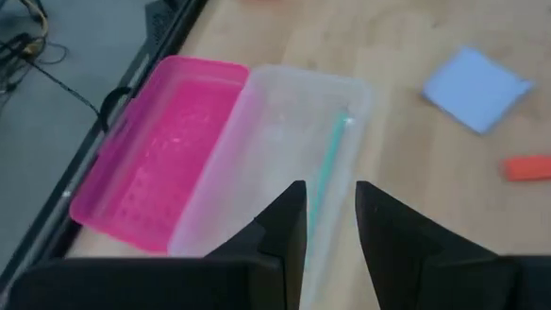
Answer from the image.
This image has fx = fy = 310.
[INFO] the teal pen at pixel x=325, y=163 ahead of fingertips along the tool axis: 7 inches.
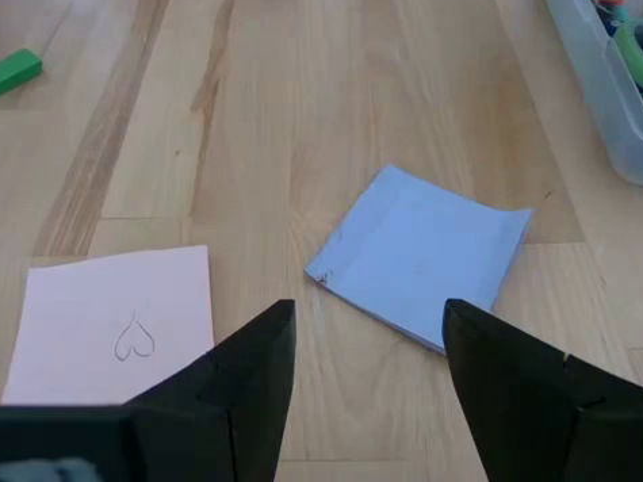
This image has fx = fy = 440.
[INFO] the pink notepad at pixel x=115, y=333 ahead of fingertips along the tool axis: 2 inches.
